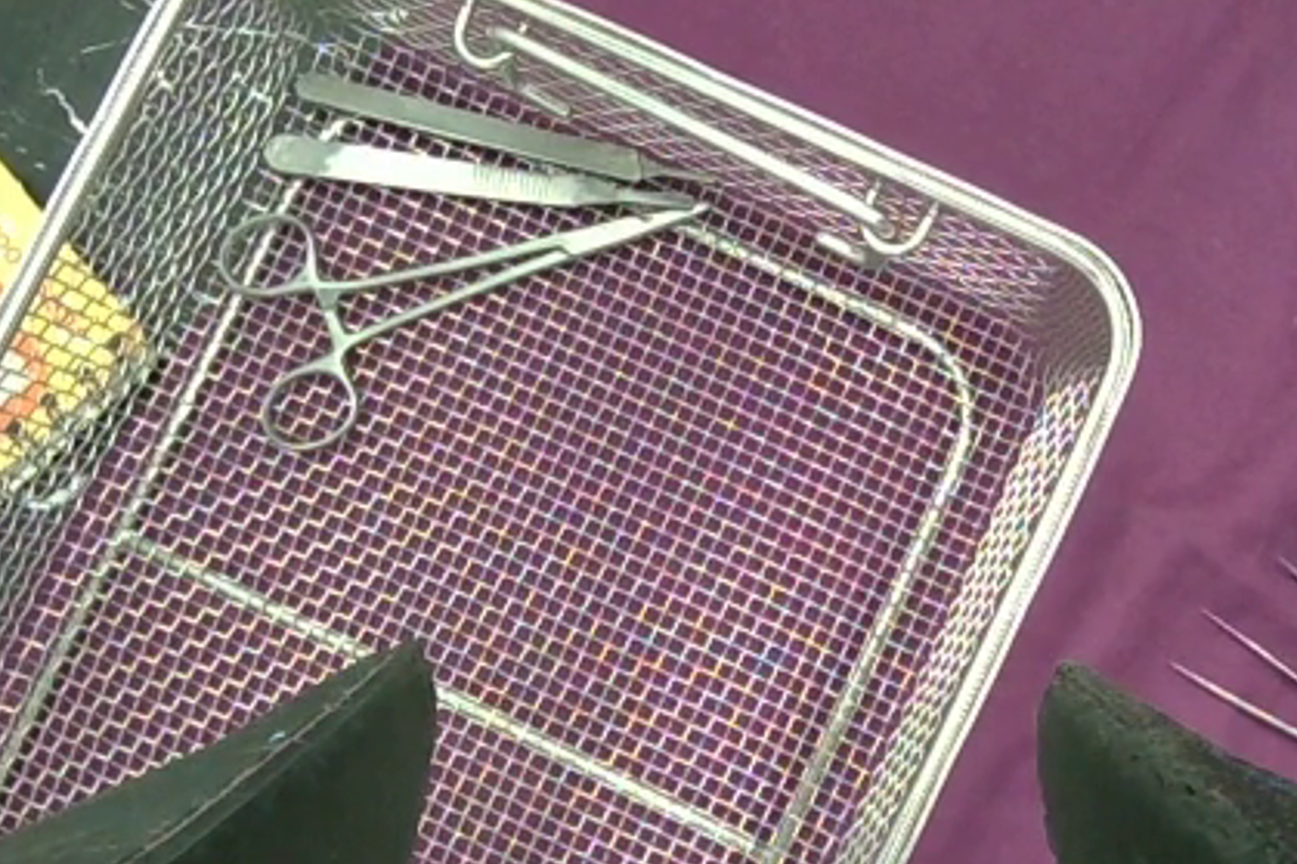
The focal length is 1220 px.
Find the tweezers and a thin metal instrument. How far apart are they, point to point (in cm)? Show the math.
Tweezers: at (416, 113), depth ≈ 35.1 cm
Thin metal instrument: at (292, 156), depth ≈ 34.9 cm
Difference across the image ≈ 3.8 cm
Depth difference = 35.1 − 34.9 = 0.2 cm
Distance = √(difference across the image² + depth difference²) = √(3.8² + 0.2²) = 3.8 cm
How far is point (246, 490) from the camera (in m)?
0.347
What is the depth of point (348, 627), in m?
0.344
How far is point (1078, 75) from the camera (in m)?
0.354
